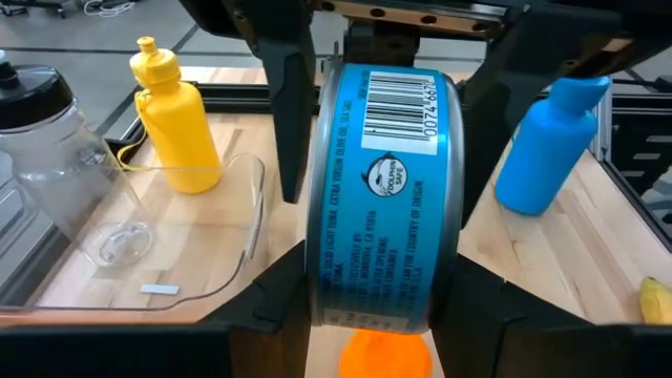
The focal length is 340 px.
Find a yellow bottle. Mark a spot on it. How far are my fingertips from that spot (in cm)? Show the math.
Where the fingertips would meet: at (370, 251), depth ≈ 11.0 cm
Yellow bottle: at (169, 103), depth ≈ 38.0 cm
Ahead = object depth - fingertip depth = 38.0 - 11.0 = 27.0 cm
Right of the fingertips ≈ -20.0 cm
Down from the fingertips ≈ -11.9 cm
Total distance = sqrt(ahead^2 + right^2 + down^2) = sqrt(27.0^2 + (-20.0)^2 + (-11.9)^2) = 35.6 cm
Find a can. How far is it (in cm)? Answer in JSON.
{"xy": [389, 141], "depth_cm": 7.6}
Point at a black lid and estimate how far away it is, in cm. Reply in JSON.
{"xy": [36, 95], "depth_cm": 25.3}
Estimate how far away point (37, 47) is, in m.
2.846
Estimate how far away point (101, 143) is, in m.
0.318
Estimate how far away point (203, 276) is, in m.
0.379
